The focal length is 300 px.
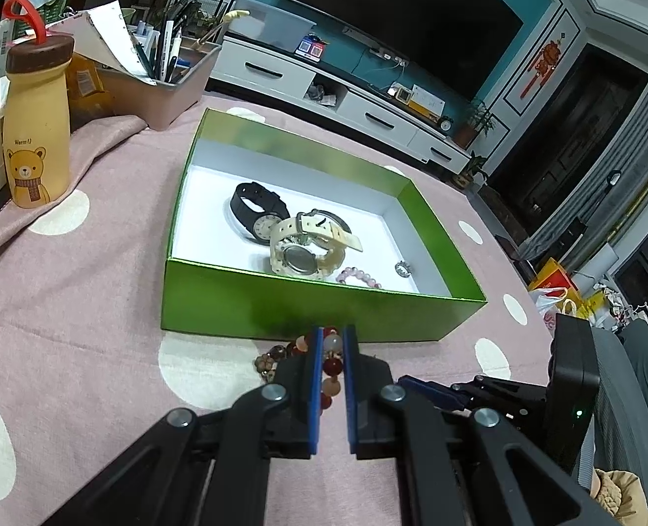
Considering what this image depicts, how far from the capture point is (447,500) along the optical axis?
0.130 feet

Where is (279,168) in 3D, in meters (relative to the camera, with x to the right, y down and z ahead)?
(-0.051, -0.109, 0.336)

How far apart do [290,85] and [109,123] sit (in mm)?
1629

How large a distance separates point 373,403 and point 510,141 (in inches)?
125.56

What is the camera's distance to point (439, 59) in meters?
1.756

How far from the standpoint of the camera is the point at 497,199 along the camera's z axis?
8.723ft

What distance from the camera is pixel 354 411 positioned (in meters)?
0.074

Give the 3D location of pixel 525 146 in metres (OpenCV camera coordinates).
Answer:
(2.037, -1.175, 2.421)

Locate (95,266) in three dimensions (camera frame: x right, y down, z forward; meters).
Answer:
(-0.172, 0.004, 0.181)

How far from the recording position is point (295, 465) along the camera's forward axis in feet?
0.532

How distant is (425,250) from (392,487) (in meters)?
0.261

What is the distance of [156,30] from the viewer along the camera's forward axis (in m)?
0.271

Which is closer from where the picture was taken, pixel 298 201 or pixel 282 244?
pixel 282 244

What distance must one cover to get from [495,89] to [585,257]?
156.4 centimetres

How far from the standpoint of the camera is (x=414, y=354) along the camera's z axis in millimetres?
279

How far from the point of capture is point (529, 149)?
2452 mm

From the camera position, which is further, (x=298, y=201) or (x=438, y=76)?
(x=438, y=76)

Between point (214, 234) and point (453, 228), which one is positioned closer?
point (214, 234)

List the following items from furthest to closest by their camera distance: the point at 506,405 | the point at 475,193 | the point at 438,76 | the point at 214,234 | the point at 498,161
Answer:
the point at 475,193, the point at 498,161, the point at 438,76, the point at 214,234, the point at 506,405

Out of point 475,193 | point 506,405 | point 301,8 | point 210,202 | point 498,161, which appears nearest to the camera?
point 506,405

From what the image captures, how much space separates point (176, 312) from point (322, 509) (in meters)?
0.156

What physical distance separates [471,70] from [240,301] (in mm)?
2548

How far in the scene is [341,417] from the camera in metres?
0.201
